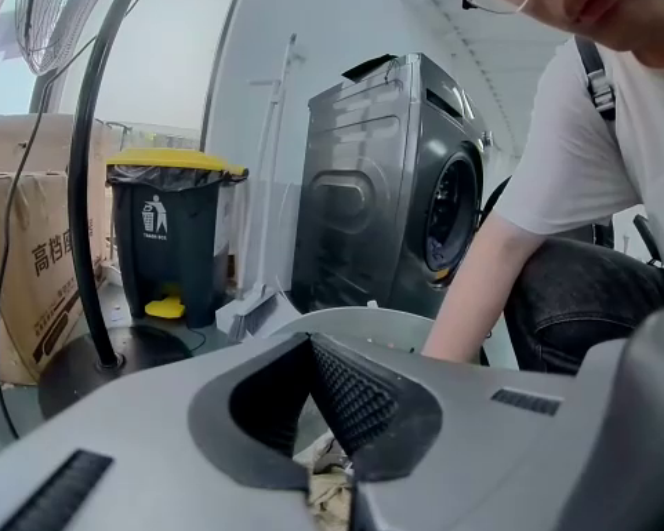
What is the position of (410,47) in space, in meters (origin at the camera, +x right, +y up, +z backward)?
(0.706, 1.756, -1.119)

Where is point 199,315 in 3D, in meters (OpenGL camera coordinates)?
(-0.416, -0.171, -0.594)

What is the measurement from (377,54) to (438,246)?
137.2cm

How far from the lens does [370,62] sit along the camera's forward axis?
0.391 m

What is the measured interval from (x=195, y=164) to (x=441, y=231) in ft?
2.695

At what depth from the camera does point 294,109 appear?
844 mm

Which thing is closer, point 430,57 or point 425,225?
point 425,225

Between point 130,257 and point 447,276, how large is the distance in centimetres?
101.1

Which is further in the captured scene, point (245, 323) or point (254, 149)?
point (254, 149)

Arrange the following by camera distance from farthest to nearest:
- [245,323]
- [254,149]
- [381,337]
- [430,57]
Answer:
[430,57] → [254,149] → [245,323] → [381,337]

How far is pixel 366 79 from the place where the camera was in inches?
16.79

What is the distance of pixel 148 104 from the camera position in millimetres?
615

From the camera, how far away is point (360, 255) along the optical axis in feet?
1.798

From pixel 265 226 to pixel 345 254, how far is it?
0.246 m

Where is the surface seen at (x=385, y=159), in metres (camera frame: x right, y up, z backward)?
(0.129, 0.243, -0.439)

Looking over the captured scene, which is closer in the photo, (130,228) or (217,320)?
(130,228)

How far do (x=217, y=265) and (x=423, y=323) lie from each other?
1.939ft

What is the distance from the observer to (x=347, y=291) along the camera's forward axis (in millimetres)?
608

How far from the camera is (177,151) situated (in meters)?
0.399

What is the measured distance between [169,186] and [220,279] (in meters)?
0.362

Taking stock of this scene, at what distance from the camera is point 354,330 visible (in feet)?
1.110

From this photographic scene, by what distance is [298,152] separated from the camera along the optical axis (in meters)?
0.946

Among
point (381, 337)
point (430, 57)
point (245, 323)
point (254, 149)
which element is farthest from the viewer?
point (430, 57)
